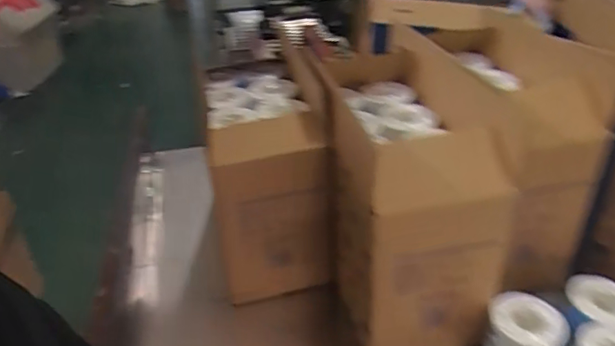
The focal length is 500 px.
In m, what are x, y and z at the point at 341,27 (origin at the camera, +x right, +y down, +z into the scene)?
(0.155, -0.676, 2.334)

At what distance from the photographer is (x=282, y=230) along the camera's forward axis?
0.91m

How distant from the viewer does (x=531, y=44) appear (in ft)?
3.49

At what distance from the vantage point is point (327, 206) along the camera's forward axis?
888 millimetres

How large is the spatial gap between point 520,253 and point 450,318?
20.7 centimetres

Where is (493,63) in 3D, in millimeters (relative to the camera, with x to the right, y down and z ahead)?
(396, -236, 1103)

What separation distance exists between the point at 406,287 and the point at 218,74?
0.59 meters

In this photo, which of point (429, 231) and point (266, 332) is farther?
point (266, 332)

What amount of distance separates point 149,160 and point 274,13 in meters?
0.92

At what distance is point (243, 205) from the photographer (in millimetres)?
855

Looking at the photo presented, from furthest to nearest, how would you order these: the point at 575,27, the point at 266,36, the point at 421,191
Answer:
the point at 266,36 > the point at 575,27 > the point at 421,191

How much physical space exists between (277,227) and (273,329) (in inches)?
12.79

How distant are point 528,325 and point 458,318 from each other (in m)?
0.10

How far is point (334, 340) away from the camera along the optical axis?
1.03 meters

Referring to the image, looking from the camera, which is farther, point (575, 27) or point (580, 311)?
point (575, 27)

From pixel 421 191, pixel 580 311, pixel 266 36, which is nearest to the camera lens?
pixel 421 191

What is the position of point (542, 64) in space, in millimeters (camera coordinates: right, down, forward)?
(447, -209, 997)

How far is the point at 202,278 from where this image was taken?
1162mm

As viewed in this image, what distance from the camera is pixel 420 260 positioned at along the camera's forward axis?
752 mm

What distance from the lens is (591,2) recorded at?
130.0 cm

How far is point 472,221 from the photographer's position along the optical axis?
28.77 inches

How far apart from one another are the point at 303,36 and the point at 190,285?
1762 mm
